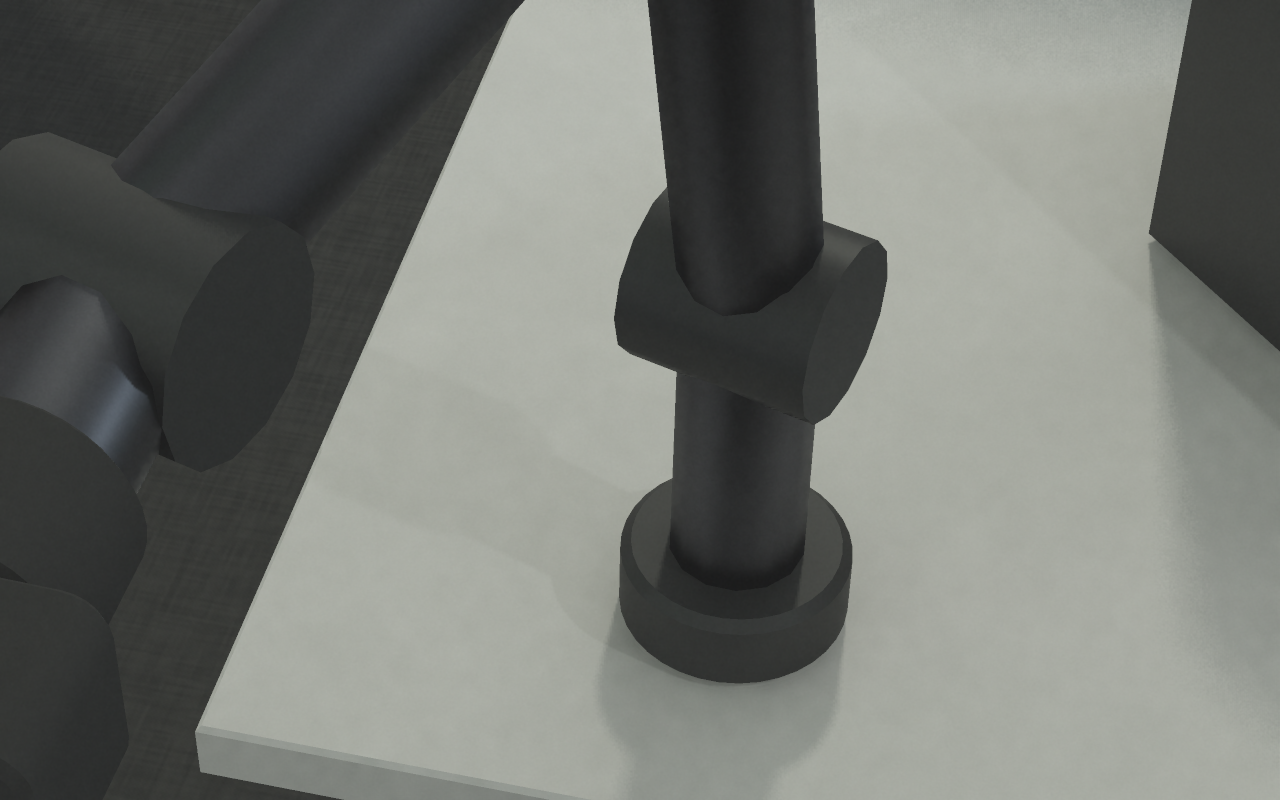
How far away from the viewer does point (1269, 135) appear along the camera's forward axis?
3.803ft

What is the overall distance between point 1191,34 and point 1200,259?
10.4cm

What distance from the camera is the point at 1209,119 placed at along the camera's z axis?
3.907ft

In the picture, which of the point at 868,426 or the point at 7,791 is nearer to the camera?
the point at 7,791

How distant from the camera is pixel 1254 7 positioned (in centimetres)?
113.9

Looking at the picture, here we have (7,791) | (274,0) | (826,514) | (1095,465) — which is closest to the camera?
(7,791)

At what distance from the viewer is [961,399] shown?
118.3 centimetres

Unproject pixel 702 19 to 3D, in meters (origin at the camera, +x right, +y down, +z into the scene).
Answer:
(0.018, -0.112, 0.845)

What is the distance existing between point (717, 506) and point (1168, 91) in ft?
1.39

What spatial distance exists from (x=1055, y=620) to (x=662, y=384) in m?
0.20

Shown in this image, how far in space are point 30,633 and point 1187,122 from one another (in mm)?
714

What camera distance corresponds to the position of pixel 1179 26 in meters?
1.38

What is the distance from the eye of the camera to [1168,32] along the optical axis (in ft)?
4.50

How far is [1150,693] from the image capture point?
1.07 metres

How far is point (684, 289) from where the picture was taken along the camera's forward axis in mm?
964

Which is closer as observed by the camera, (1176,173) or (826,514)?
(826,514)

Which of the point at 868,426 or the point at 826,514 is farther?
the point at 868,426

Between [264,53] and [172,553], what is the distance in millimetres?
1412

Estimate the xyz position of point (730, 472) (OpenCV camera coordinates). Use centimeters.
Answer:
(3.2, 2.6, 101.4)

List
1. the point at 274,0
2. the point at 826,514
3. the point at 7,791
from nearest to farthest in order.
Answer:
the point at 7,791, the point at 274,0, the point at 826,514

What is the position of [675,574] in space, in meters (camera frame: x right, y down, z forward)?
(0.013, 0.065, 1.061)

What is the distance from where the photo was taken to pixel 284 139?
71.7cm
